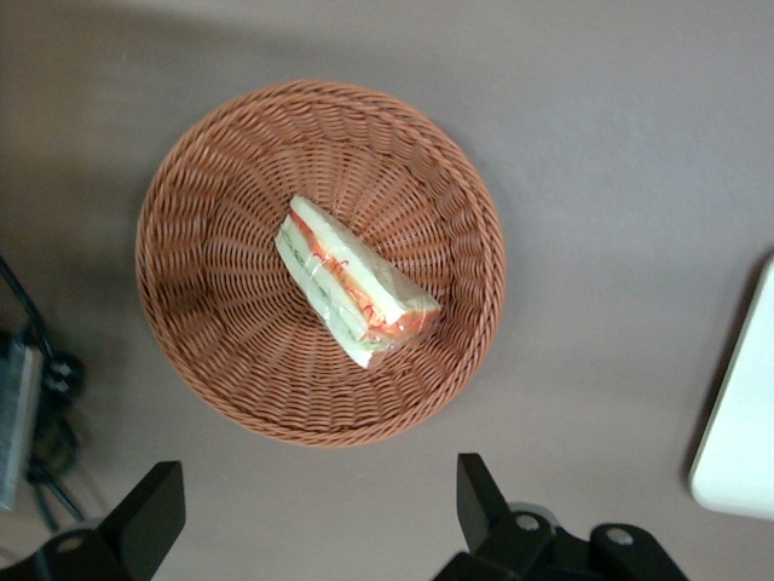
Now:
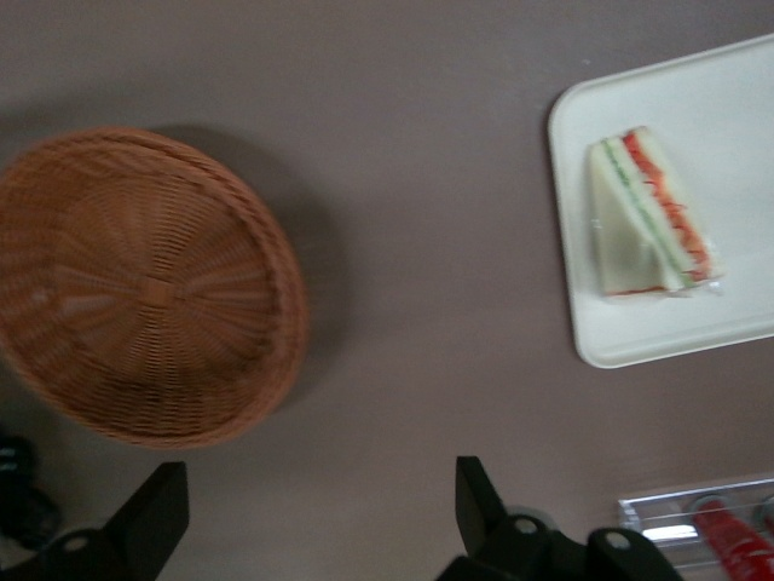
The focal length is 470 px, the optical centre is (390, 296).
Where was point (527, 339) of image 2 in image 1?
[646, 449]
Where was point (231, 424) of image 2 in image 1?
[345, 434]
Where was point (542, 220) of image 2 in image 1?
[712, 346]
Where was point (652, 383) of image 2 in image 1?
[738, 532]
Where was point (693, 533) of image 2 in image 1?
out of view
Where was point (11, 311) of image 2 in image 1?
[167, 230]
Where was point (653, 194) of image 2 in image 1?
out of view
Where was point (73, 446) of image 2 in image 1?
[131, 388]
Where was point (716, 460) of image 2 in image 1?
out of view
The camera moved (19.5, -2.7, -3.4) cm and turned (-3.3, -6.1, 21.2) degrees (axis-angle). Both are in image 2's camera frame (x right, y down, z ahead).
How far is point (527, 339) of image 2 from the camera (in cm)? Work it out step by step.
In image 1: (646, 449)
Lens distortion: small
Corrected for the turn = (646, 449) rotated by (3.3, 6.1, -21.2) degrees = (747, 312)
Disparity in x = 747 - 527 = 220 px
Pixels from centre = 747 - 390 = 357 px
Depth = (focal length * move right - pixels from centre * move ahead) / disparity = (470 * 19.5 - 357 * (-3.4)) / 220 = (9165 - (-1213.8)) / 220 = 10378.8 / 220 = 47.2 cm
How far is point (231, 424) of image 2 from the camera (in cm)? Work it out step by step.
In image 1: (345, 434)
Lens distortion: small
Corrected for the turn = (345, 434) rotated by (3.3, 6.1, -21.2) degrees = (442, 403)
Disparity in x = 442 - 231 = 211 px
Pixels from centre = 442 - 390 = 52 px
Depth = (focal length * move right - pixels from centre * move ahead) / disparity = (470 * 19.5 - 52 * (-3.4)) / 211 = (9165 - (-176.8)) / 211 = 9341.8 / 211 = 44.3 cm
